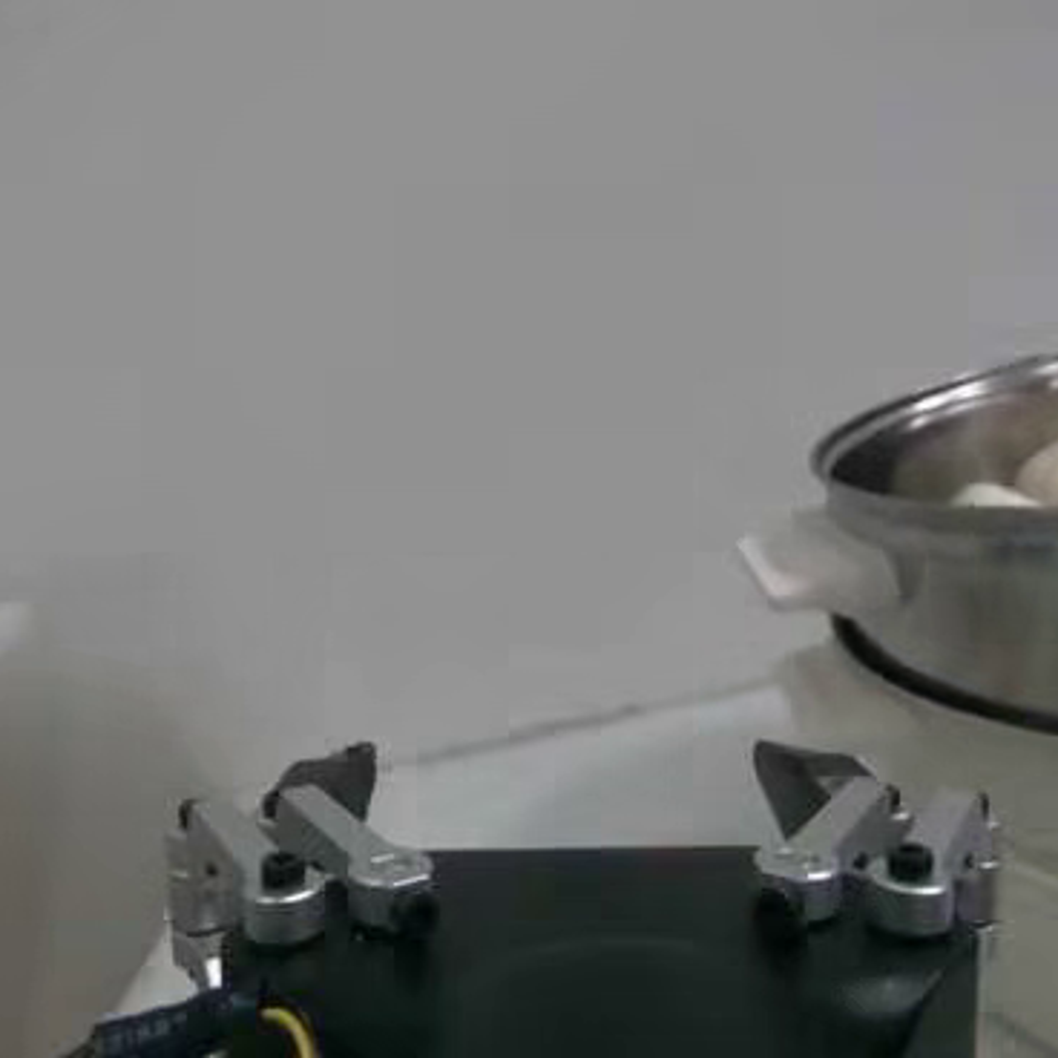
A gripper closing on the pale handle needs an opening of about 0.06 meters.
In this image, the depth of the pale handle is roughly 0.35 meters.
